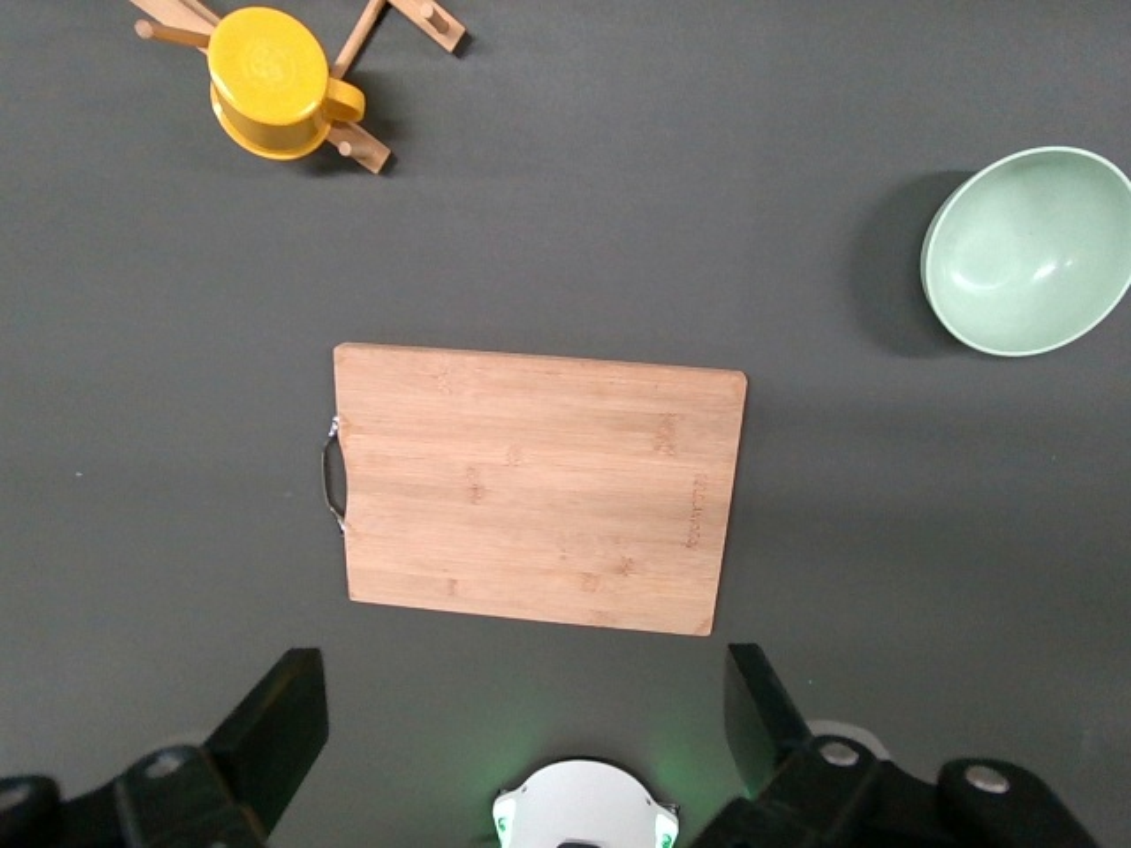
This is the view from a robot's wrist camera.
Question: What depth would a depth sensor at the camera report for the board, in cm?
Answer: Somewhere near 57.4 cm.

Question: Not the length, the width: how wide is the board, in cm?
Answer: Roughly 32.4 cm.

